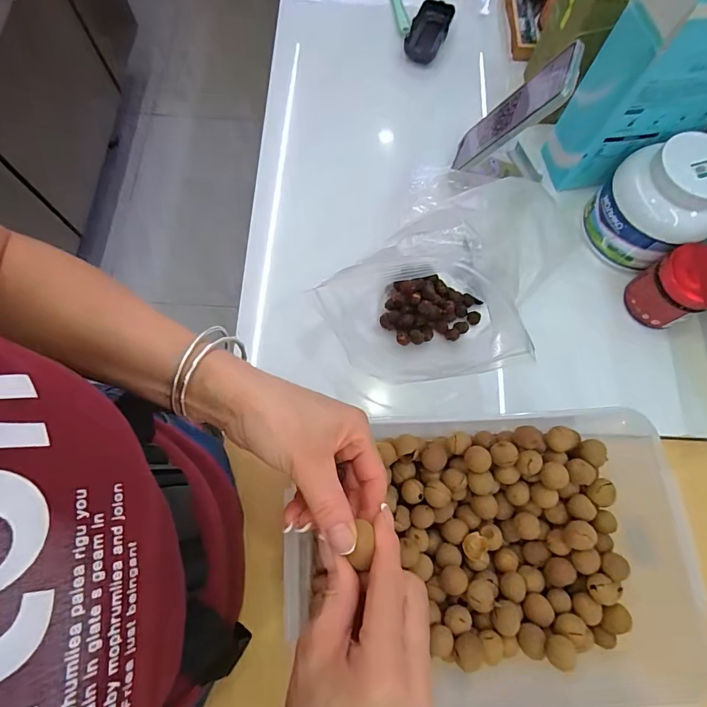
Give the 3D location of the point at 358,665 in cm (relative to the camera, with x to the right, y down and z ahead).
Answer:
(0.2, 14.6, 19.2)

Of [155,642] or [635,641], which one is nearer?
[155,642]

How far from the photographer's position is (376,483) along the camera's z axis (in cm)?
25.7

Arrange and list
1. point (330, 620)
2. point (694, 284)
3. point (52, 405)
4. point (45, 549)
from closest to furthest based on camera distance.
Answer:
point (45, 549)
point (52, 405)
point (330, 620)
point (694, 284)

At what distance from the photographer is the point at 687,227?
457 millimetres

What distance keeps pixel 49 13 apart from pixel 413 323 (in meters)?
1.480

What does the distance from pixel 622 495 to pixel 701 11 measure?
18.24 inches

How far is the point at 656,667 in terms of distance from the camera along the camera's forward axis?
380 millimetres

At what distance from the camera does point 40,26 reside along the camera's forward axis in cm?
117.5

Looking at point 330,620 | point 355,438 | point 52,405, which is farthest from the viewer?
point 355,438

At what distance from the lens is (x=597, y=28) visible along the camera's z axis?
0.457m

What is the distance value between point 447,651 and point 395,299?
33.5 centimetres

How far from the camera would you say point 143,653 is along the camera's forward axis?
17.6cm

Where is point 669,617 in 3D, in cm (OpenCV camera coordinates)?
(30.7, 25.7, 40.1)

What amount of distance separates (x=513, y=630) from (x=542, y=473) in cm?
13.6

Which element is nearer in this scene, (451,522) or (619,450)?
(451,522)

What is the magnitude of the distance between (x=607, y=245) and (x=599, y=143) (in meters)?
0.117

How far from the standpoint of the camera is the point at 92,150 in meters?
1.461

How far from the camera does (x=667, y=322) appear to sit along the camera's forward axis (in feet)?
1.553

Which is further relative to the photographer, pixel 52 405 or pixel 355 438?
pixel 355 438

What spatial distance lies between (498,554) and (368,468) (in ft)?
0.752

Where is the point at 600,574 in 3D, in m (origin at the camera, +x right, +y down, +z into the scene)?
(0.217, 0.194, 0.362)

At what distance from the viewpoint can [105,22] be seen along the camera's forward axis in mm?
1260
